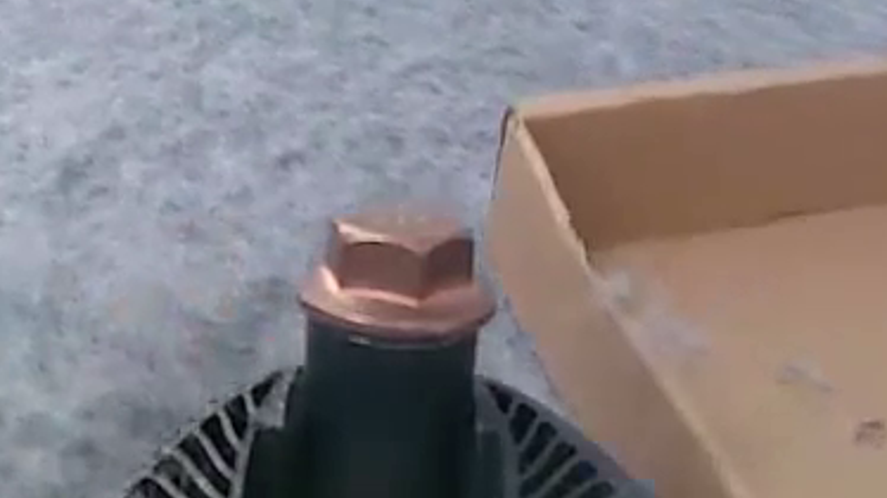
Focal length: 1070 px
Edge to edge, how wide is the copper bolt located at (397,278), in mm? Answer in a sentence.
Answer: Width-wise, the copper bolt located at (397,278) comes in at 17 mm.
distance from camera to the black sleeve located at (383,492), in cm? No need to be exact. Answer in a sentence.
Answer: The black sleeve located at (383,492) lies at roughly 11 cm from the camera.
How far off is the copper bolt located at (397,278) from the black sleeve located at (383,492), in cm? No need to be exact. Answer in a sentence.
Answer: The segment joining the black sleeve located at (383,492) and the copper bolt located at (397,278) has a length of 2 cm.
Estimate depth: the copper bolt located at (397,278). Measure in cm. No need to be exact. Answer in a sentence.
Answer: Along the camera's viewing axis, the copper bolt located at (397,278) is 10 cm out.
